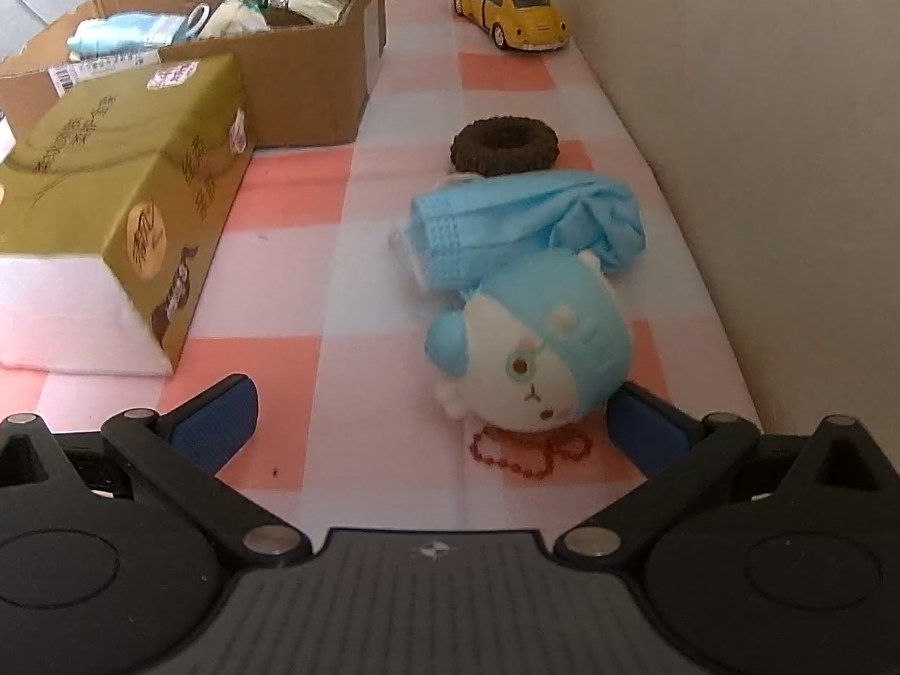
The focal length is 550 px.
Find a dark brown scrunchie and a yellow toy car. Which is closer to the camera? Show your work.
Dark brown scrunchie: pixel (504, 146), depth: about 23.2 cm
Yellow toy car: pixel (510, 11), depth: about 32.7 cm
Depths: 23.2 < 32.7
Closer to the camera: dark brown scrunchie
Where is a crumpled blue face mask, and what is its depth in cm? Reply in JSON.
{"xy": [525, 224], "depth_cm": 16.8}
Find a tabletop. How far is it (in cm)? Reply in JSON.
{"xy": [278, 348], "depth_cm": 17.4}
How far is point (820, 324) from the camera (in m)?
0.13
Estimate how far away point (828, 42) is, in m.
0.11
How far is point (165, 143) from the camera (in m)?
0.17
